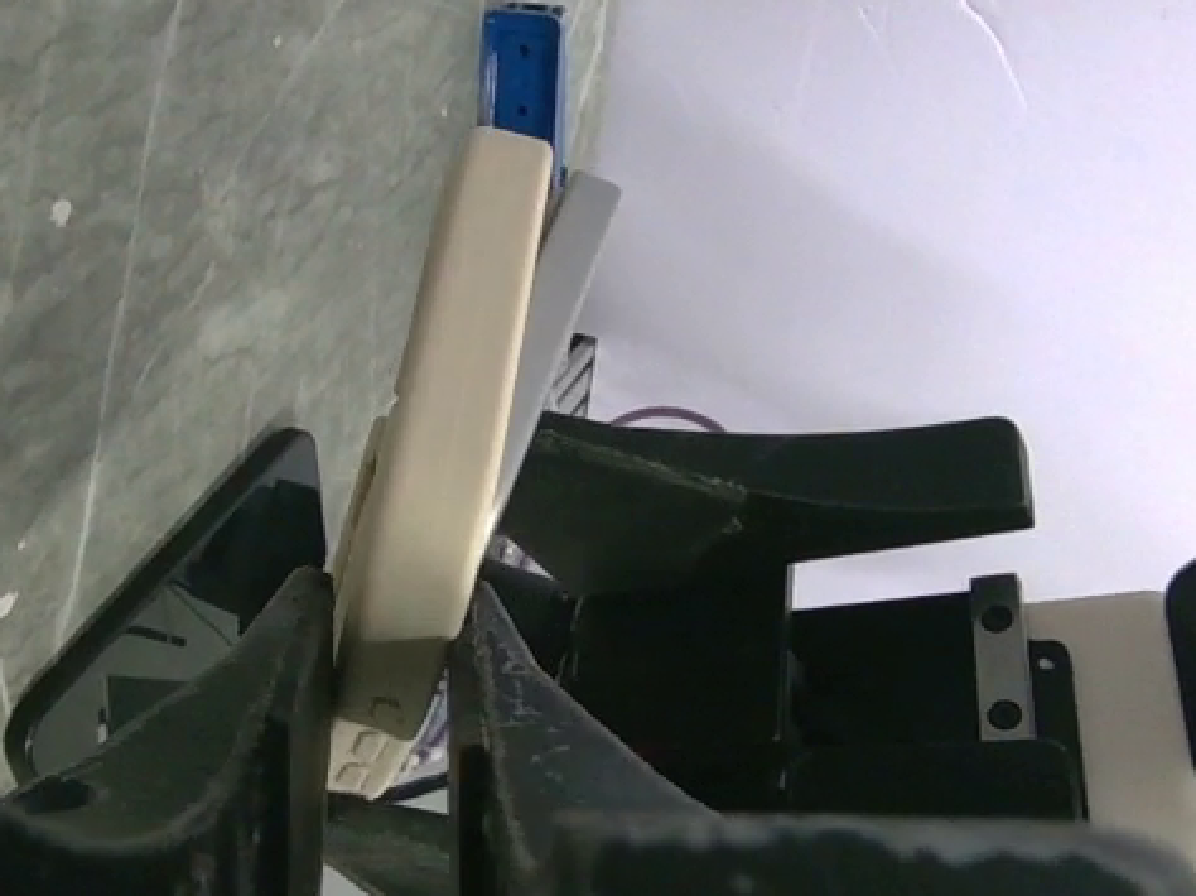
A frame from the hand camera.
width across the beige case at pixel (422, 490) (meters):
0.015
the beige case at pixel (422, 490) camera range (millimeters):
122
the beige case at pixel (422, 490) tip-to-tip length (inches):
3.4
